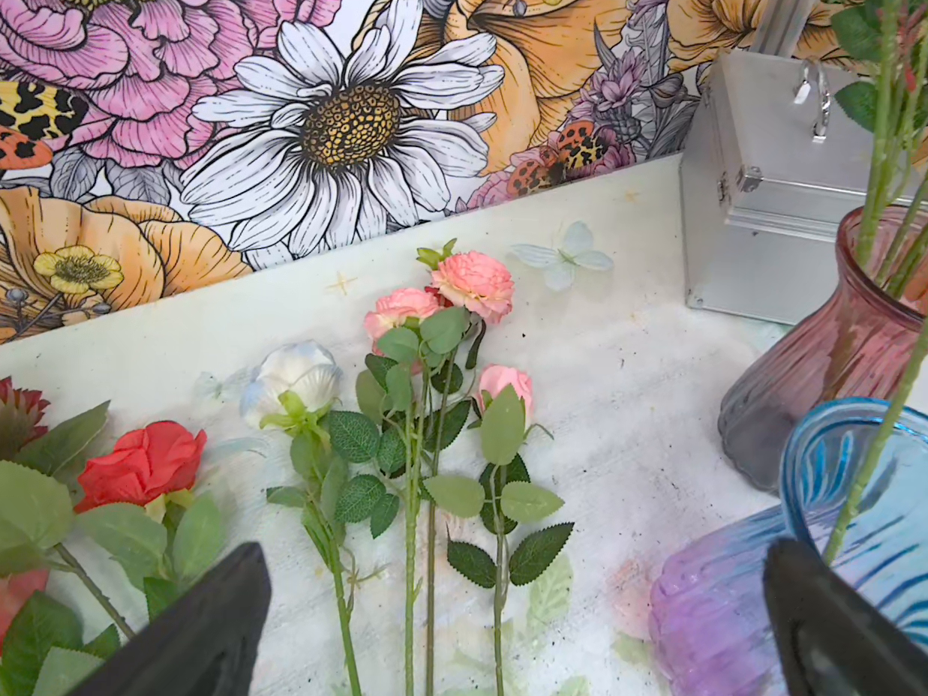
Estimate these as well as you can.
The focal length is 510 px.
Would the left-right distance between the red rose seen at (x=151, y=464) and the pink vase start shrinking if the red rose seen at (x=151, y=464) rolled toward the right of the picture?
Yes.
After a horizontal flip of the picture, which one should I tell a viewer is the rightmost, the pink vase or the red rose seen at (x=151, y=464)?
The red rose.
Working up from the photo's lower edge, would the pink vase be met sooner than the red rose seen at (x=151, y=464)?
No.
